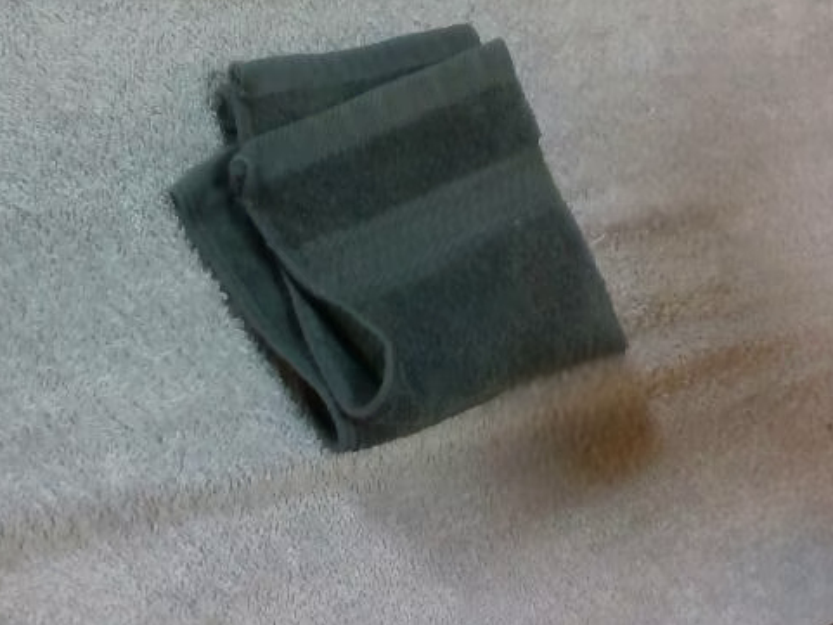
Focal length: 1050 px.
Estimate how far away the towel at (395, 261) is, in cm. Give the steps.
Real size ≈ 14.6 cm
Edges: (313, 56), (456, 413)
Size in the image = √((456 - 313)² + (413 - 56)²) = 385 px
Distance from the camera = focal length × real size / size in the image = 1050 × 14.6 / 385 = 39.8 cm
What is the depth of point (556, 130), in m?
0.47
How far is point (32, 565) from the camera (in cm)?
32.0
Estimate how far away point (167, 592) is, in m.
0.34
